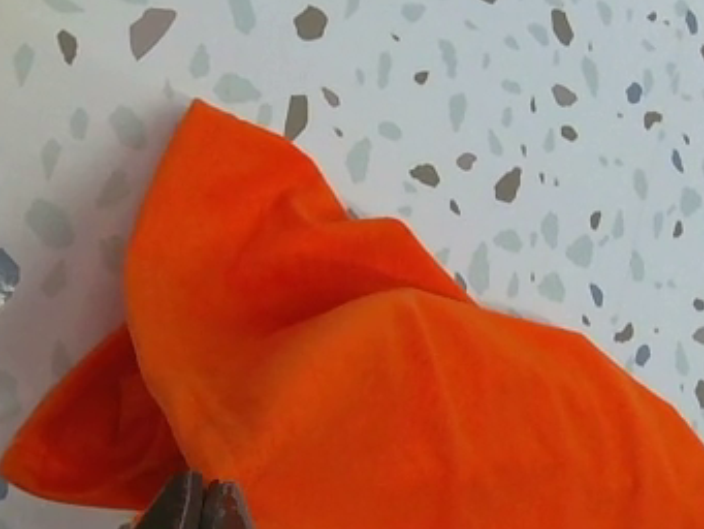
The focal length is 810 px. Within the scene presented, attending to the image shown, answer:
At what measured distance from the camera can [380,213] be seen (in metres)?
0.39

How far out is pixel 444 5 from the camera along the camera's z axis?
427mm

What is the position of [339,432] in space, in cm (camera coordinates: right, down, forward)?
(-0.5, 6.5, 30.8)

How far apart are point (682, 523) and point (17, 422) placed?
14.29 inches

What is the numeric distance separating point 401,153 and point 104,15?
0.15 m

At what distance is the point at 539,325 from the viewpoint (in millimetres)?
411

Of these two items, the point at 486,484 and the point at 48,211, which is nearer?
the point at 48,211

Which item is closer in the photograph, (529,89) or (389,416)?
(389,416)

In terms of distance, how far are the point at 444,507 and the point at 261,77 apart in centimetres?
20.3

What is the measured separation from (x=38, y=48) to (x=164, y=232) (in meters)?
0.08

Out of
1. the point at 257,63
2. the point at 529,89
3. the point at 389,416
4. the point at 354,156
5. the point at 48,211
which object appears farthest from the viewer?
the point at 529,89

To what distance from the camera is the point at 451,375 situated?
34.6cm

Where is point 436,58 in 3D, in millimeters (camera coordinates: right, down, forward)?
(41, -101, 420)

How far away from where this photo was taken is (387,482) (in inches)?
12.99

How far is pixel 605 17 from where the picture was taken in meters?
0.51

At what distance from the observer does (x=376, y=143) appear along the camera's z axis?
1.284 ft

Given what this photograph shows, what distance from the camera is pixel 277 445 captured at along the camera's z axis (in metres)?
0.28

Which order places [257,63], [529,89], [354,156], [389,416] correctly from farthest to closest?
[529,89] → [354,156] → [257,63] → [389,416]

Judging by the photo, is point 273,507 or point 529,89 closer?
point 273,507

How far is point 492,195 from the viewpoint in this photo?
437 millimetres

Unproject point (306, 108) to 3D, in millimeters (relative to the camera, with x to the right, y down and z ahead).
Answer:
(-21, -69, 368)

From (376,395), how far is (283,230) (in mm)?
76

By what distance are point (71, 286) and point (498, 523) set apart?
221mm
